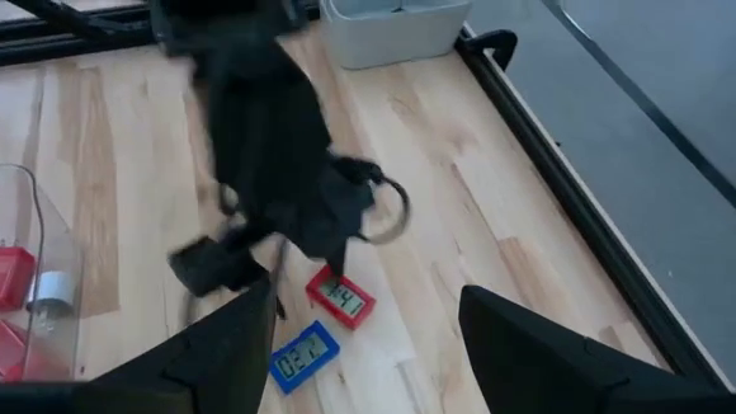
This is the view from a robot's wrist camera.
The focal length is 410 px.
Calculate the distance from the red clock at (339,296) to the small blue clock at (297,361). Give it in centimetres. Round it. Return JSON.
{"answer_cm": 7}
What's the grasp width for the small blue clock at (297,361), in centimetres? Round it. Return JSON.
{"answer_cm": 3}
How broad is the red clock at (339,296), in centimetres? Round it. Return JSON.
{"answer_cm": 3}
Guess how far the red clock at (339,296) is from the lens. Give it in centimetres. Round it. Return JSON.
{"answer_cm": 40}
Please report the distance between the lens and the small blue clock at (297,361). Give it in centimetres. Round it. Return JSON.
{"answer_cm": 36}
